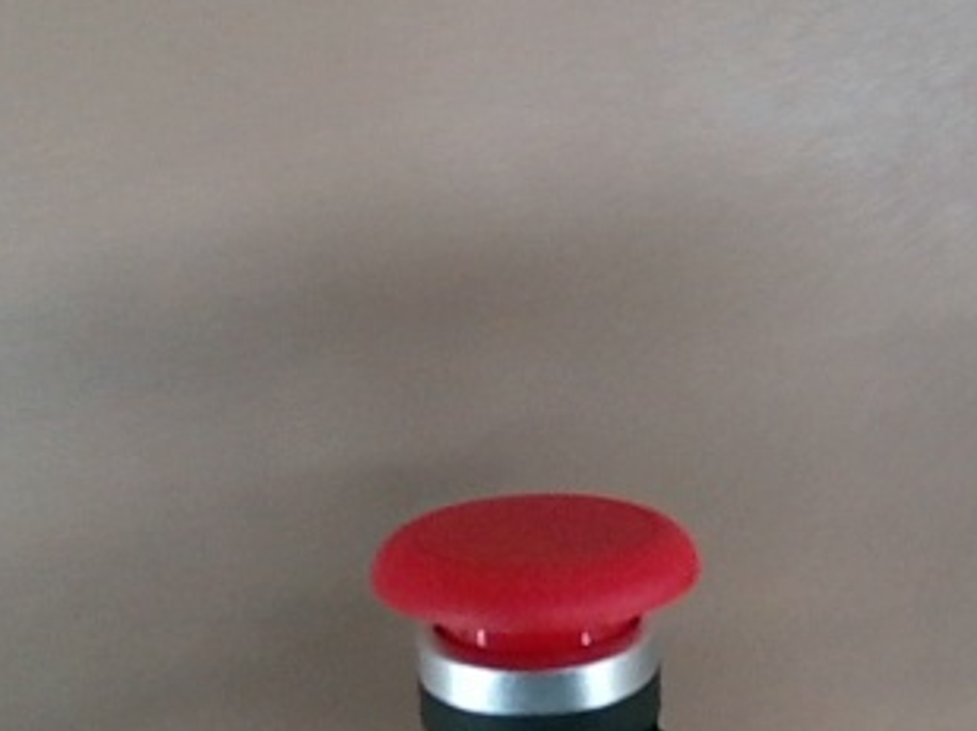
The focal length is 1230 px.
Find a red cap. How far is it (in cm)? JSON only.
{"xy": [532, 580], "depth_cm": 14.3}
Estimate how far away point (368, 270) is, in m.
0.250
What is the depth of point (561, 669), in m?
0.142
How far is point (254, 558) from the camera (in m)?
0.265
